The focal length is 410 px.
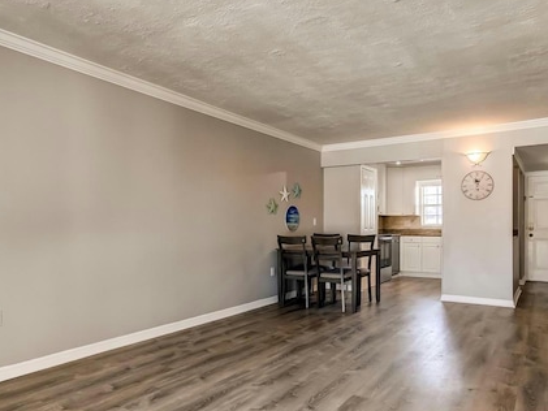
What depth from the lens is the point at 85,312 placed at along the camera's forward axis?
11.3 feet

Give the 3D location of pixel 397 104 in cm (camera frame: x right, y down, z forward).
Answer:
(139, -113, 461)

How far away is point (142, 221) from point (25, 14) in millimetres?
1896

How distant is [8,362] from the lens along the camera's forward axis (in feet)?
9.61

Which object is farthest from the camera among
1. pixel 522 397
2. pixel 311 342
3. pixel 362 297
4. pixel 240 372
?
pixel 362 297

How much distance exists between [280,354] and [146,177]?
2097 mm

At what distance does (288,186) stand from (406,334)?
2.88 metres

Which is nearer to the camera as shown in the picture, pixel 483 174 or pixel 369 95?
pixel 369 95

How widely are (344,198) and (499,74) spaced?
3513 mm

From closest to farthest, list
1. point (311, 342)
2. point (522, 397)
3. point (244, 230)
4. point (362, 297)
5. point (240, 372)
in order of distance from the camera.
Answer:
point (522, 397), point (240, 372), point (311, 342), point (244, 230), point (362, 297)

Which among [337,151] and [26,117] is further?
[337,151]

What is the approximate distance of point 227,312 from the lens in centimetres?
486

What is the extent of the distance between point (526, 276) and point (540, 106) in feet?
14.6

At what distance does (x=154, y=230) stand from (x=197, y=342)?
117 cm

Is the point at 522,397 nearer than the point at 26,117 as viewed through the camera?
Yes

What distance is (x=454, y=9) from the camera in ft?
8.48

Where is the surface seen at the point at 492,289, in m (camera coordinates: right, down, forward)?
(2.97, 1.15, 5.47)

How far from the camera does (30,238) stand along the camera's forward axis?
10.1 feet

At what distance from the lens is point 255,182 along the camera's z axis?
17.9 ft

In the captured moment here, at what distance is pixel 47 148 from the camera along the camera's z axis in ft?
10.6

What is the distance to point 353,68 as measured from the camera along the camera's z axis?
3.57m

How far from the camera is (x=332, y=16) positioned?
106 inches

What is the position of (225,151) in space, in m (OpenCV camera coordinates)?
(-0.59, -0.66, 5.01)
